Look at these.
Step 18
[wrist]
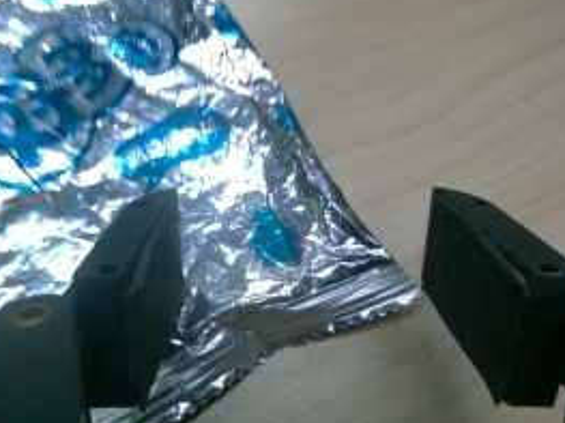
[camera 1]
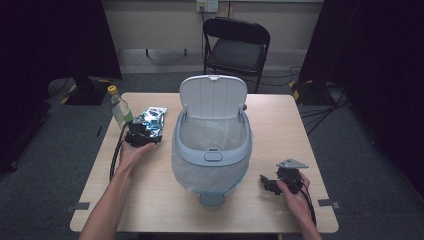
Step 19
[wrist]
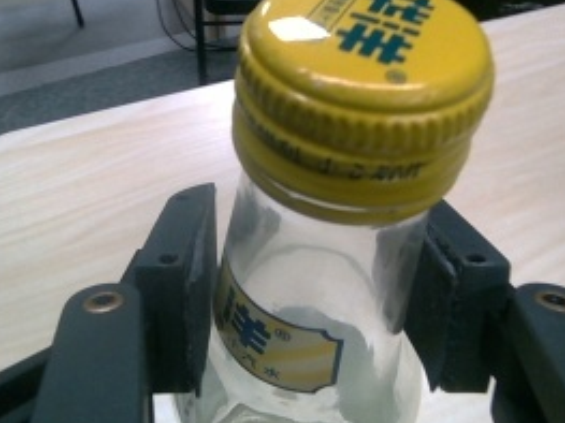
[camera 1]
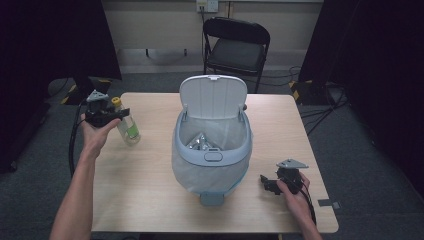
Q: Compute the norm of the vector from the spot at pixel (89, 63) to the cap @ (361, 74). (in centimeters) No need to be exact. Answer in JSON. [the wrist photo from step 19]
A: {"answer_cm": 154}
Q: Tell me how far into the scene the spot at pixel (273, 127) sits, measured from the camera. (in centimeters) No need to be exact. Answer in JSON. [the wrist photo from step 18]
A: {"answer_cm": 13}
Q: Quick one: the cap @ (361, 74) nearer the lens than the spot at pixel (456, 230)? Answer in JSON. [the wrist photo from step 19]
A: {"answer": true}
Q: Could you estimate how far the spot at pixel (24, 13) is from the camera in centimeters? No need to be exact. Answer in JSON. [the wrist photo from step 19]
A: {"answer_cm": 152}
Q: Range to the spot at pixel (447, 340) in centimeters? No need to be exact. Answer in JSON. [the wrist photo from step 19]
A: {"answer_cm": 8}
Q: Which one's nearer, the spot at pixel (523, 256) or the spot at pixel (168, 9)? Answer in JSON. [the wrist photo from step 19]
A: {"answer": "spot at pixel (523, 256)"}
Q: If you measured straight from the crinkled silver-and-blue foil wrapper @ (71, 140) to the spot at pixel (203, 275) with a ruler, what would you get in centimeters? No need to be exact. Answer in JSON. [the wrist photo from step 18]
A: {"answer_cm": 5}
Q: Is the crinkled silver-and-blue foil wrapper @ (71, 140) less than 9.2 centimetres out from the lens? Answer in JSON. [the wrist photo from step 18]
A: {"answer": false}
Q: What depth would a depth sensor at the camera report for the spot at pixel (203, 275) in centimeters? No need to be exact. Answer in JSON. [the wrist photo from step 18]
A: {"answer_cm": 11}
